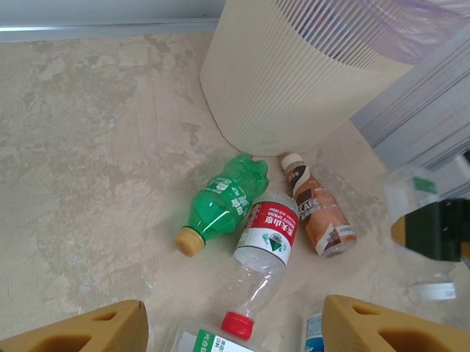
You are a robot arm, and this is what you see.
Prompt: If the brown bottle at (x=321, y=217) tows the green bottle at (x=220, y=200) behind it, which way is the pair heading in the image, left or right?
Response: right

Prompt: In a left-right mirrored copy of the photo, which side of the brown bottle at (x=321, y=217) is the green bottle at (x=220, y=200) on, right or left?
Response: right

